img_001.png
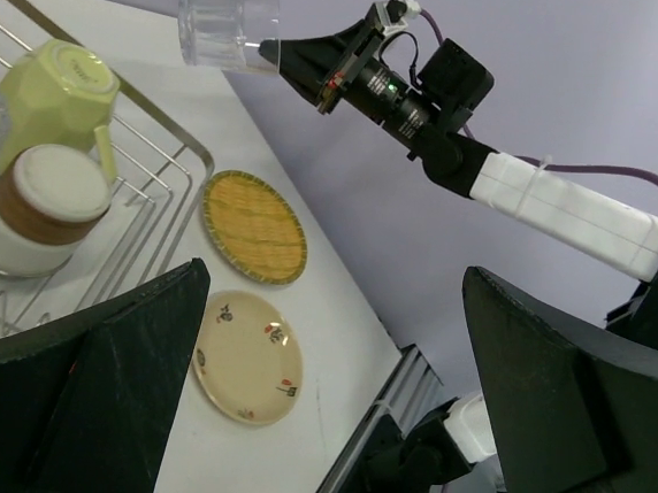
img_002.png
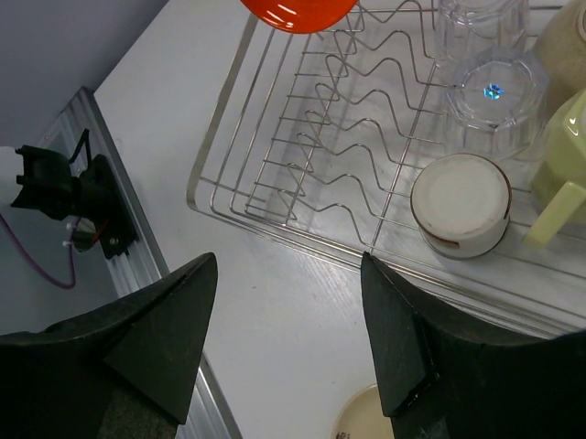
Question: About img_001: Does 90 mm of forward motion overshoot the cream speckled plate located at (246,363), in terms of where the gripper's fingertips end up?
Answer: No

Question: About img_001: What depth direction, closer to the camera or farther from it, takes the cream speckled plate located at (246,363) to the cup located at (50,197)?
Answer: closer

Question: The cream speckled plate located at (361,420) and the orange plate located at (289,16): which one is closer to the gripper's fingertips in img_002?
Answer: orange plate

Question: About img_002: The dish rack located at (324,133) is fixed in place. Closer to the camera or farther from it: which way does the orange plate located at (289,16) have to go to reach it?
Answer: farther

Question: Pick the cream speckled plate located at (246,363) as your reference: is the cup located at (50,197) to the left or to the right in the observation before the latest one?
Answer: left

